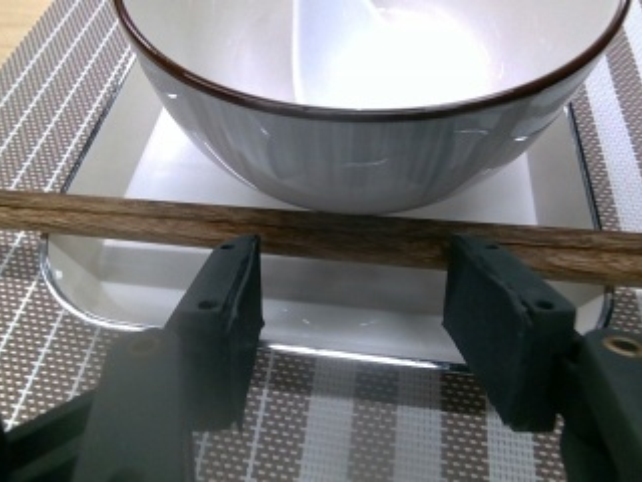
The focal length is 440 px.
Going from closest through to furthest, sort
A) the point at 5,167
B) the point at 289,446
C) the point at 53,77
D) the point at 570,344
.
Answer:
the point at 570,344 < the point at 289,446 < the point at 5,167 < the point at 53,77

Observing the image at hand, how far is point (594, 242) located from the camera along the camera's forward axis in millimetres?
92

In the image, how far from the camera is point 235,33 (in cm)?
13.4

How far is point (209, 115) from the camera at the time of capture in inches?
3.23

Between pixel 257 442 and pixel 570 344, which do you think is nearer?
pixel 570 344

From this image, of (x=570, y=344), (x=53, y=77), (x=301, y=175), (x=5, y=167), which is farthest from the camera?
(x=53, y=77)

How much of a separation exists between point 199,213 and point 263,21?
7.2 centimetres

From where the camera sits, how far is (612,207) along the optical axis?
0.467ft

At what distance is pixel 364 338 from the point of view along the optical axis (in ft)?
0.39

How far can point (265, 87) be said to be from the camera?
133 mm

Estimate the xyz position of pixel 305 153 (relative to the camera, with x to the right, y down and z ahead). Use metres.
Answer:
(-0.003, -0.016, 0.080)

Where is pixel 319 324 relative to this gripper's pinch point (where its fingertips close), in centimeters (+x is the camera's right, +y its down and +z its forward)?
(-0.8, 1.5, 1.0)

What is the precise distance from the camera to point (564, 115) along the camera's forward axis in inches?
5.55

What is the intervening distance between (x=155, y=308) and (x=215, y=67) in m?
0.07

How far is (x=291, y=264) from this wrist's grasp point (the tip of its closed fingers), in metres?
0.02

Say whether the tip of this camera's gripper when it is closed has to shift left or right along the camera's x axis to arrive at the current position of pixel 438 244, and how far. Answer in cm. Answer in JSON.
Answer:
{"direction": "right", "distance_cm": 1.8}

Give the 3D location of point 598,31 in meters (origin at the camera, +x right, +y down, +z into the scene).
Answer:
(0.056, -0.042, 0.088)

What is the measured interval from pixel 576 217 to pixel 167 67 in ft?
0.37

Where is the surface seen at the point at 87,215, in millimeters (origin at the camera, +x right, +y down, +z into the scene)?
(-58, -6, 108)

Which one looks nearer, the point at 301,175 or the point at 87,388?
the point at 301,175

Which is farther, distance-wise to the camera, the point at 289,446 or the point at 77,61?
the point at 77,61

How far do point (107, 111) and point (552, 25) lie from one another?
5.20 inches

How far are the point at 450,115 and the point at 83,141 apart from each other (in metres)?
0.14

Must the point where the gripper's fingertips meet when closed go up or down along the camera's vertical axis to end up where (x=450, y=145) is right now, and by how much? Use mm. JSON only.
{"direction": "up", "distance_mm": 26}

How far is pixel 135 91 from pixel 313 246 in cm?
10.0

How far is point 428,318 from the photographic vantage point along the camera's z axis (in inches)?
4.83

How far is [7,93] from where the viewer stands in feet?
0.57
